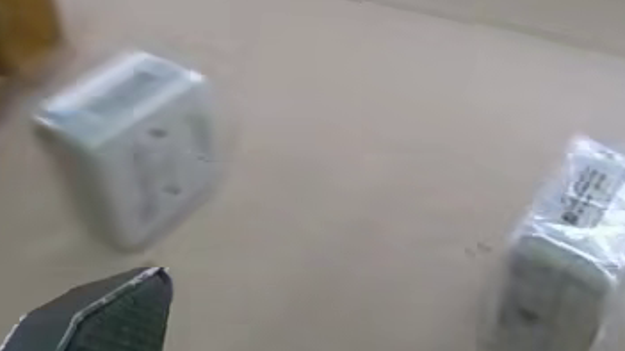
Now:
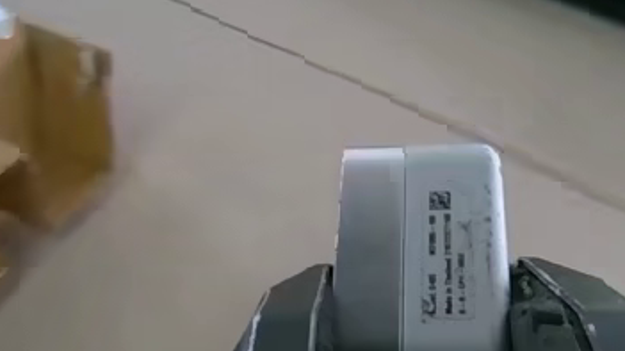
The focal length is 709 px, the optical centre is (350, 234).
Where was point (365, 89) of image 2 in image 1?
out of view
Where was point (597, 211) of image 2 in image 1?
[433, 24]
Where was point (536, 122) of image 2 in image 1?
out of view
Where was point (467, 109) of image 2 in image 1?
out of view
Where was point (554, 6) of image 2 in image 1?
out of view
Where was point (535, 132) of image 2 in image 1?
out of view
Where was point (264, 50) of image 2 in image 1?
out of view
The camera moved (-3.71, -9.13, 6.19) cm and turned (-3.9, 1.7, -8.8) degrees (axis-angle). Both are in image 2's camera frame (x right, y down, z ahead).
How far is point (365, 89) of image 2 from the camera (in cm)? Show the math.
In image 1: out of view, so can't triangulate
Depth by eye ≈ 24.6 cm
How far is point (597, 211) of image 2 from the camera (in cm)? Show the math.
In image 1: (433, 24)
Lens distortion: small
Without the rotation = (433, 24) rotated by (3.9, -1.7, 8.8) degrees = (449, -15)
Disparity in y = -15 − 211 = -226 px
Pixels from centre = -15 − 234 = -249 px
Depth = (focal length × move down − pixels from centre × move ahead) / disparity = (709 × (-9.13) − (-249) × 6.19) / (-226) = (-6473.17 − (-1541.31)) / (-226) = -4931.86 / (-226) = 21.8 cm
